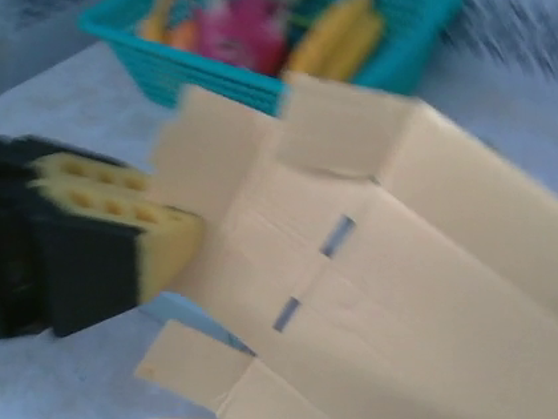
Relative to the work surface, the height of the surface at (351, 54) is 5.3 centimeters.
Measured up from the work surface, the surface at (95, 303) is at 19.2 centimeters.
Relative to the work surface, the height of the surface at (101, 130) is 0.0 centimeters.
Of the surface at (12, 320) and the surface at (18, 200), the surface at (12, 320) is lower.
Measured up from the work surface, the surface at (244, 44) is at 8.3 centimeters.
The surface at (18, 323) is 19.0 centimeters above the work surface.
